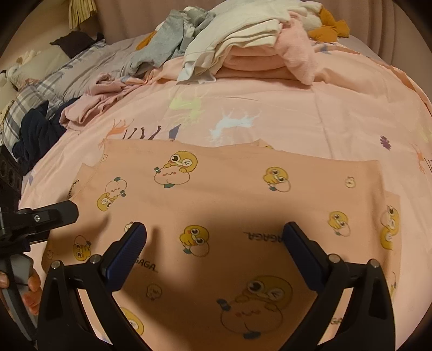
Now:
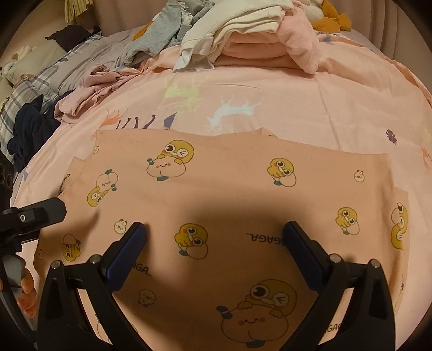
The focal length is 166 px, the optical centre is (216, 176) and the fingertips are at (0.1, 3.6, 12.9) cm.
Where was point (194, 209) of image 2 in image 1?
[197, 212]
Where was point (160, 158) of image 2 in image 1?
[166, 167]
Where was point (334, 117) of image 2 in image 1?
[329, 127]
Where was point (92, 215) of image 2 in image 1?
[102, 218]
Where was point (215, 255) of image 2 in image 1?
[215, 252]
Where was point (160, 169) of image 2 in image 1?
[166, 177]
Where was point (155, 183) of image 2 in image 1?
[162, 189]
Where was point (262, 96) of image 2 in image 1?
[260, 108]
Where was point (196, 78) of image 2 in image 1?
[198, 90]
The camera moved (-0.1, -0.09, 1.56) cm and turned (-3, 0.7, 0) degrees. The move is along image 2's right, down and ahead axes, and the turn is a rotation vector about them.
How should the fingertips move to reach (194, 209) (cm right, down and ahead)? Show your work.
In image 1: (197, 212)
Lens distortion: small
With the camera's turn undone = (197, 212) rotated by (3, -0.7, 0) degrees = (195, 203)
Shift in y = 203 − 209 = -6 px, too small to triangulate
Depth by eye ≈ 11.9 cm
Right of the camera = (x − centre x) × depth / focal length = (194 − 216) × 11.9 / 166 = -1.6 cm
Down from the camera = (y − centre y) × depth / focal length = (209 − 176) × 11.9 / 166 = 2.4 cm
Offset = (right, down, depth) − fingertips = (-1.6, 2.4, 11.9) − (0.1, 3.6, 12.9) = (-1.7, -1.2, -1.0) cm
Between the fingers? maybe
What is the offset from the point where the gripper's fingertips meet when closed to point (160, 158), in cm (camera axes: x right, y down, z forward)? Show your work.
In image 1: (166, 167)
Lens distortion: small
With the camera's turn undone = (166, 167) rotated by (3, -0.7, 0) degrees = (164, 158)
Shift in x = 164 − 160 = 4 px, too small to triangulate
Depth by eye ≈ 15.2 cm
Right of the camera ≈ -5.4 cm
Down from the camera ≈ -1.7 cm
Offset = (right, down, depth) − fingertips = (-5.4, -1.7, 15.2) − (0.1, 3.6, 12.9) = (-5.5, -5.3, 2.3) cm
Between the fingers? no
